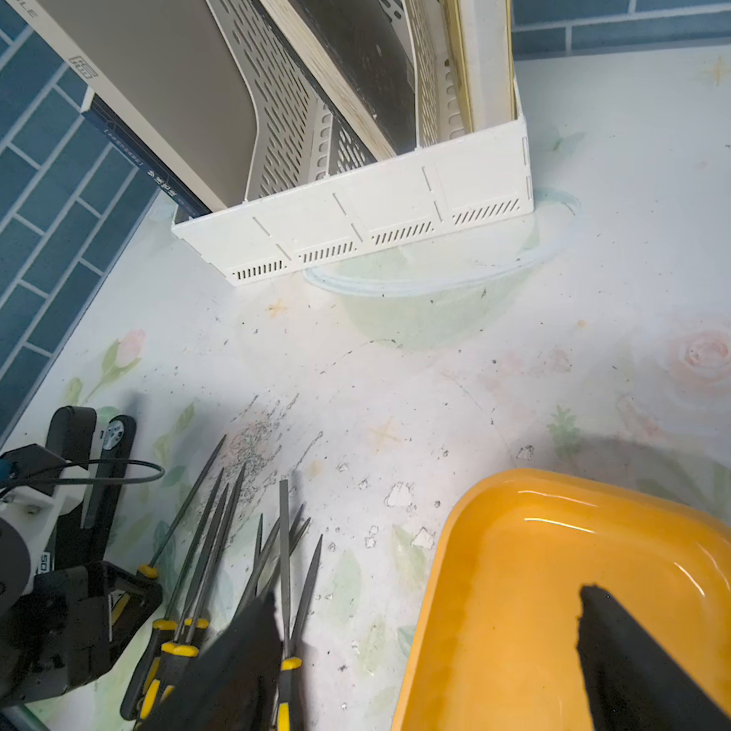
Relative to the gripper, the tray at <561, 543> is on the right.
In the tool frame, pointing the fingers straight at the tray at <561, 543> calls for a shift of 9.3 centimetres to the right and 13.5 centimetres down.
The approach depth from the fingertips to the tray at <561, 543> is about 14.1 centimetres.
